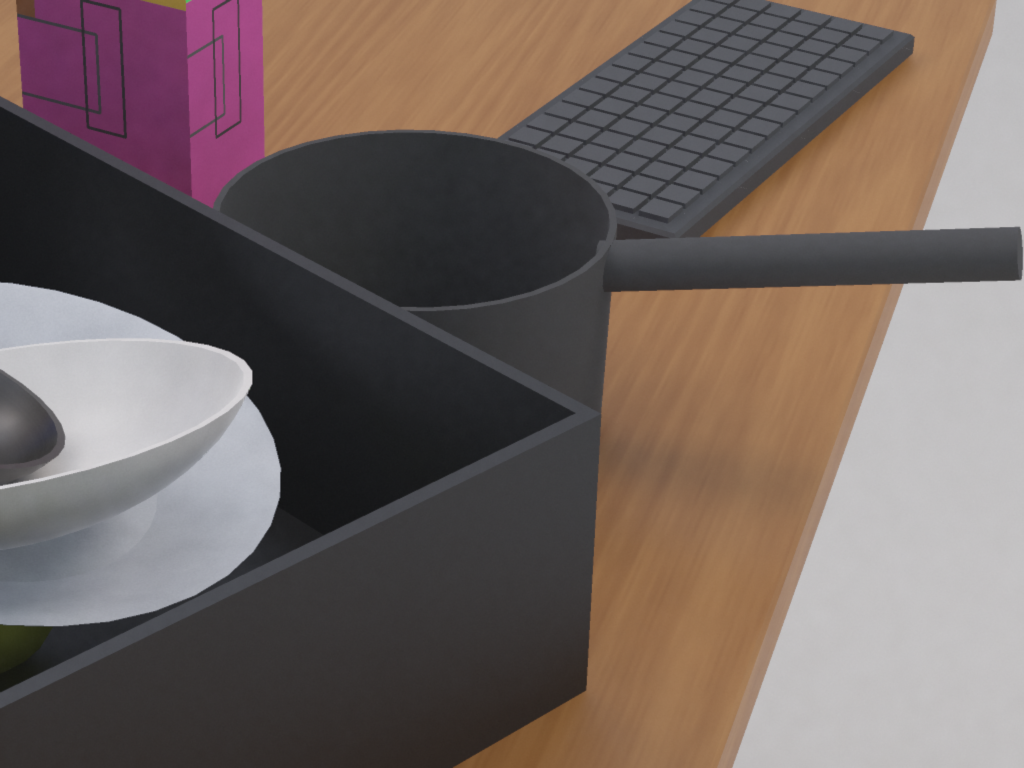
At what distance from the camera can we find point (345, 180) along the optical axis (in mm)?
1218

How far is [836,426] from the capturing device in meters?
1.191

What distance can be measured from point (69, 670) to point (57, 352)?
9.23 inches

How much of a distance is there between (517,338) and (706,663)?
0.154m

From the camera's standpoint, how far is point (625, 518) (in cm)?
112.0

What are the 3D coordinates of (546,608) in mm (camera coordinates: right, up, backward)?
(12, -81, -978)

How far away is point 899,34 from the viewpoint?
1.541m

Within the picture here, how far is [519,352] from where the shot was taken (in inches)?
43.12

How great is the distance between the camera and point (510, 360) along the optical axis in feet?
3.592

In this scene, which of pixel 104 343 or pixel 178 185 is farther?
pixel 178 185

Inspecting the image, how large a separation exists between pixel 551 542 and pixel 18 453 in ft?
0.643

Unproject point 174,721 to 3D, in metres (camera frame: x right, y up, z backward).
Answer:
(-0.106, -0.106, -0.857)

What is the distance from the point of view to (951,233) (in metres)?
1.086

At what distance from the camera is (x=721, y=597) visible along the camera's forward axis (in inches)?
42.23

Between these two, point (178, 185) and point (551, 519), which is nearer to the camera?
point (551, 519)

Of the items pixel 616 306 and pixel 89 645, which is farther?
pixel 616 306

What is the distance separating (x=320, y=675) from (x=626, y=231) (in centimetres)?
47.5

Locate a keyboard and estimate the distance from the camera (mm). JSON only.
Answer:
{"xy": [709, 108], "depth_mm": 1437}
